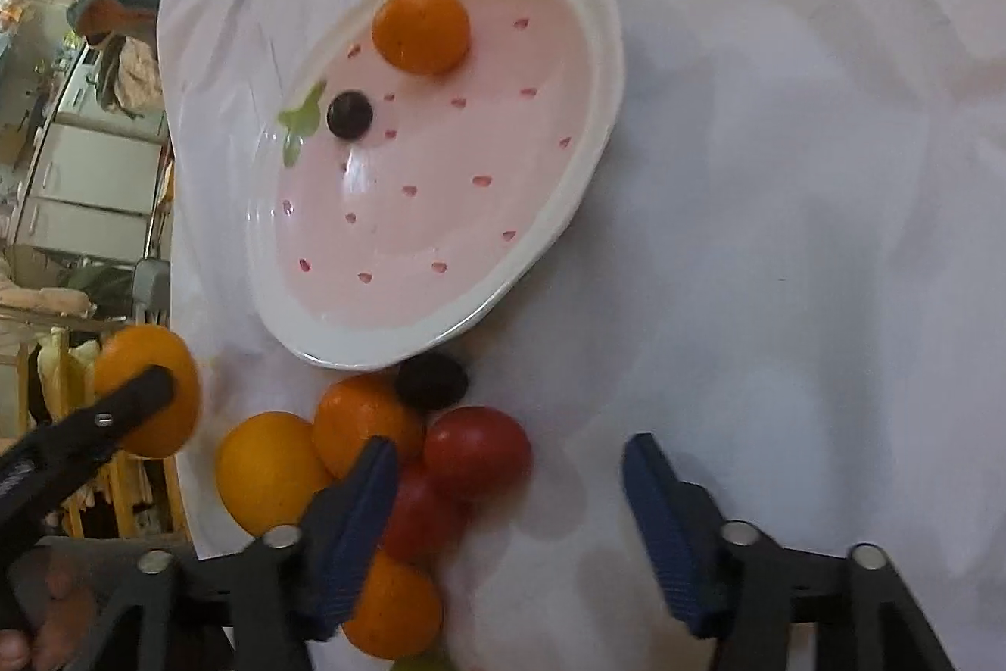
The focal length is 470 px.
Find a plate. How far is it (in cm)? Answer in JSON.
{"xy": [546, 232], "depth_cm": 12.1}
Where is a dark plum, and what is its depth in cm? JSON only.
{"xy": [434, 381], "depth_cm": 15.7}
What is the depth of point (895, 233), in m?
0.085
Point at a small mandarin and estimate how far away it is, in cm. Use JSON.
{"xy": [422, 29], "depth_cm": 16.3}
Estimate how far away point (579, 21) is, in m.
0.137
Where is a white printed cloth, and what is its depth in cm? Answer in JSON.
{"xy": [833, 277], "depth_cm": 9.6}
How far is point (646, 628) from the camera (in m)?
0.104
